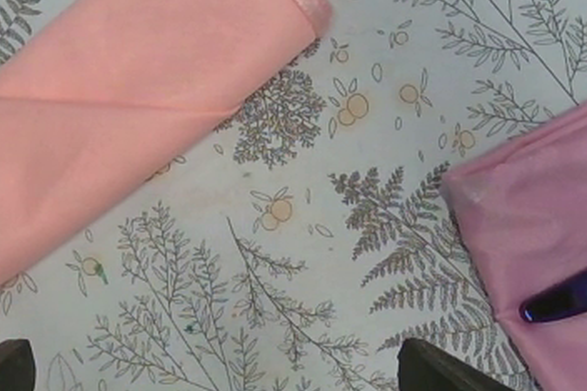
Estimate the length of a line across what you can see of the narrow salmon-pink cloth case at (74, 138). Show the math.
Real size ≈ 8.3 cm
Edge pixels: (13, 59), (120, 198)
Size in pixels = √((120 − 13)² + (198 − 59)²) = 175 px
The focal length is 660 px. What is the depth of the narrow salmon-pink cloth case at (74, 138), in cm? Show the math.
Distance from the camera = focal length × real size / size in pixels = 660 × 8.3 / 175 = 31.3 cm
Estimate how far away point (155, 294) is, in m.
0.309
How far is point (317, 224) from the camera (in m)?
0.304
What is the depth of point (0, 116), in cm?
29.6
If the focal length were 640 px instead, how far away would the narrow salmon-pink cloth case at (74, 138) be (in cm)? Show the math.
Distance from the camera = focal length × real size / size in pixels = 640 × 8.3 / 175 = 30.4 cm
